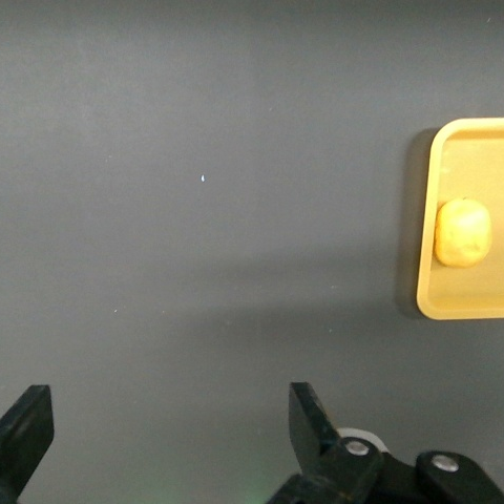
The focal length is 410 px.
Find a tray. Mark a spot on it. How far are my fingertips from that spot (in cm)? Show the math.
Where the fingertips would meet: at (171, 410), depth ≈ 16.4 cm
Tray: at (480, 156), depth ≈ 53.3 cm
Ahead = object depth − fingertip depth = 53.3 − 16.4 = 36.9 cm
Right of the fingertips ≈ 38.4 cm
Down from the fingertips ≈ -19.4 cm
Distance = √(ahead² + right² + down²) = √(36.9² + 38.4² + (-19.4)²) = 56.7 cm
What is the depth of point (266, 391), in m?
0.604
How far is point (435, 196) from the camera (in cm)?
51.7
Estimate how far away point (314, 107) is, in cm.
51.8
